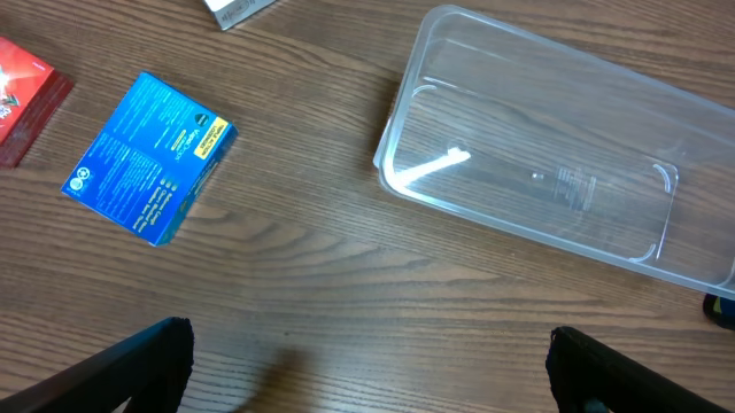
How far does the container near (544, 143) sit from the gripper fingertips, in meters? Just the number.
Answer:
0.326
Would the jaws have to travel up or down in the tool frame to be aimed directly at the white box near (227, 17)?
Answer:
up
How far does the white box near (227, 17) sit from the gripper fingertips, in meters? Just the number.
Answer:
0.308
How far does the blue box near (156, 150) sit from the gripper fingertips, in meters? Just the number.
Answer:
0.261
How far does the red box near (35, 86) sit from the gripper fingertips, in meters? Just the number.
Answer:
0.330
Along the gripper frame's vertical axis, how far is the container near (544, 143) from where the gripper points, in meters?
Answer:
down: 0.030
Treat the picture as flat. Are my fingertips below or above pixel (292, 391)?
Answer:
above
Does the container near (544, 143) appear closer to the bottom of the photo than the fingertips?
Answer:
no
